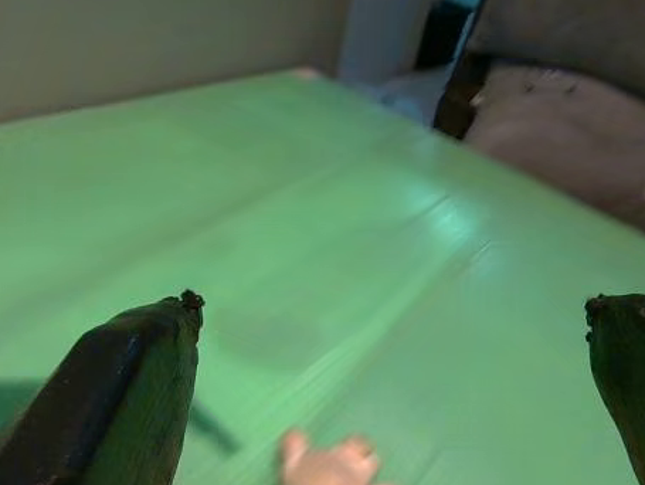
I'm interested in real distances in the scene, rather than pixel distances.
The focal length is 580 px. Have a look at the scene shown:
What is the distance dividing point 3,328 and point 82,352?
244mm

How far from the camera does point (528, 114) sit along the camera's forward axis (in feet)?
2.69

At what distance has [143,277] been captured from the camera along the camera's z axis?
1.106 feet

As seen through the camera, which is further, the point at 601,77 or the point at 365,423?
the point at 601,77

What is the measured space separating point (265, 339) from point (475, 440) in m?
0.12

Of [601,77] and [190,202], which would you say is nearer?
[190,202]

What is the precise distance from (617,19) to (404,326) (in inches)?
27.23

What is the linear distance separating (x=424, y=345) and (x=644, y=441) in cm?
25.2

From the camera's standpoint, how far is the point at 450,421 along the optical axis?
0.943 ft

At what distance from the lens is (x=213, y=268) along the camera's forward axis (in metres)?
0.35

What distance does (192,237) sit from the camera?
37.6 cm

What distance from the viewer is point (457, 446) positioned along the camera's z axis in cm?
27.5

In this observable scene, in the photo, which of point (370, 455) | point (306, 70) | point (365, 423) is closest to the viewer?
point (370, 455)

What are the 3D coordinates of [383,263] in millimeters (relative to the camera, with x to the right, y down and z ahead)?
(41, 14, 392)

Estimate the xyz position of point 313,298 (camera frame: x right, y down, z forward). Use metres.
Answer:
(-0.005, 0.034, 0.349)

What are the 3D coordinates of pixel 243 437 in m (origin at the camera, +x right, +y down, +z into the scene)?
(-0.036, 0.087, 0.260)

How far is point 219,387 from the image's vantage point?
0.920 feet

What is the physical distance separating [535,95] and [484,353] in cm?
60.5

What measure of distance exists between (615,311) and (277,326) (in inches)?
9.66

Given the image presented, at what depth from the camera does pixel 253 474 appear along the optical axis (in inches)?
9.67

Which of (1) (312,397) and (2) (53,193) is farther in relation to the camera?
(2) (53,193)

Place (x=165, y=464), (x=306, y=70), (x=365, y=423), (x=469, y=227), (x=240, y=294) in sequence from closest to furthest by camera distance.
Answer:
(x=165, y=464) < (x=365, y=423) < (x=240, y=294) < (x=469, y=227) < (x=306, y=70)

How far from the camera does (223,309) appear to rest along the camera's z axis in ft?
1.07
